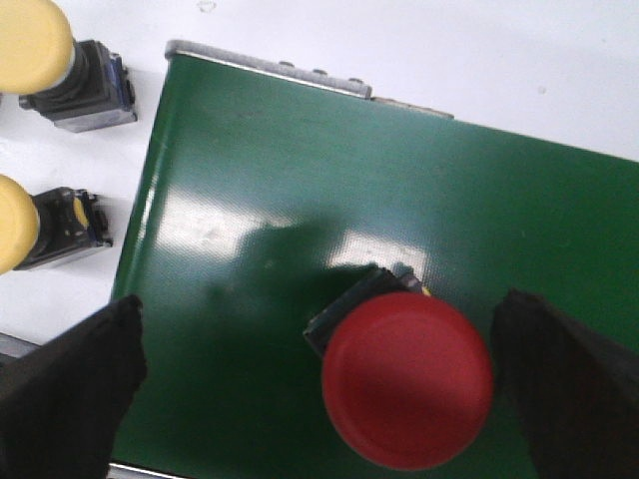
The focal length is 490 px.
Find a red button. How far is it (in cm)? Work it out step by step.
Position in the image: (406, 373)
Edge pixels: (322, 381), (492, 381)
Span in the image = 492 − 322 = 170 px
Actual span ≈ 3.9 cm
Distance = focal length × actual span ÷ span in the image = 490 × 3.9 ÷ 170 = 11.2 cm
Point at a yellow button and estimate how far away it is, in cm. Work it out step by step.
Position in the image: (18, 214)
Edge pixels: (19, 185), (19, 263)
Span in the image = 263 − 185 = 78 px
Actual span ≈ 2.8 cm
Distance = focal length × actual span ÷ span in the image = 490 × 2.8 ÷ 78 = 17.6 cm
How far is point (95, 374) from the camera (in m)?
0.082
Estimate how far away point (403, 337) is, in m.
0.113
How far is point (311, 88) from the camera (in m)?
0.185
